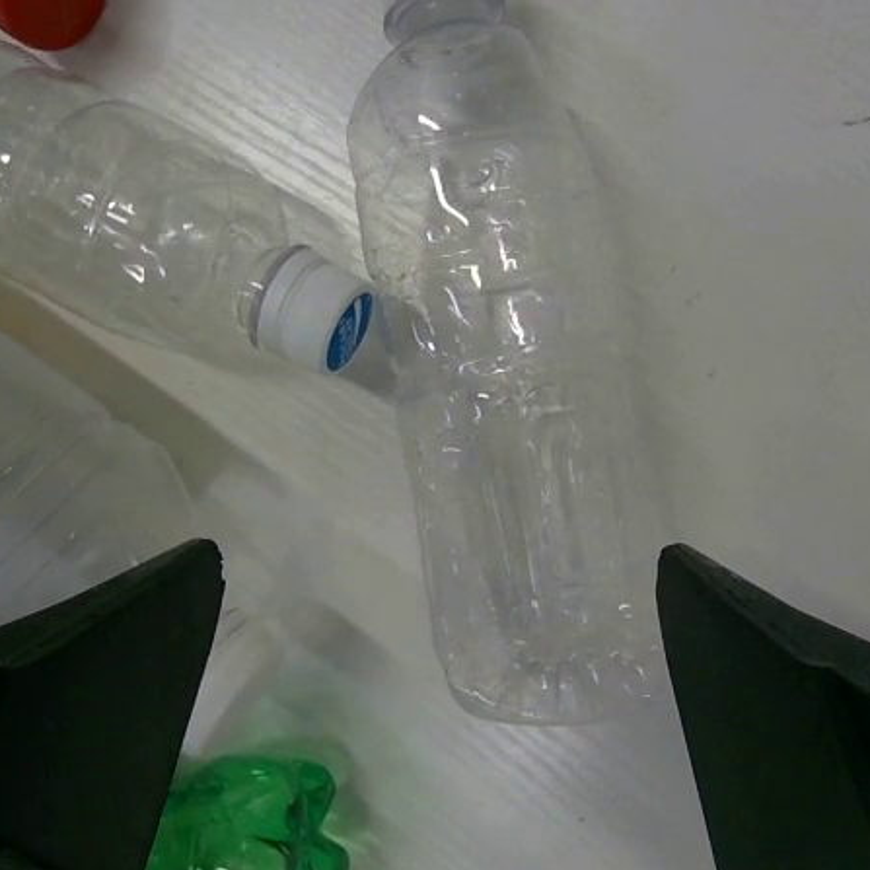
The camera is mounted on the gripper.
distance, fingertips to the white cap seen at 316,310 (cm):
9.1
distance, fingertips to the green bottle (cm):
13.5
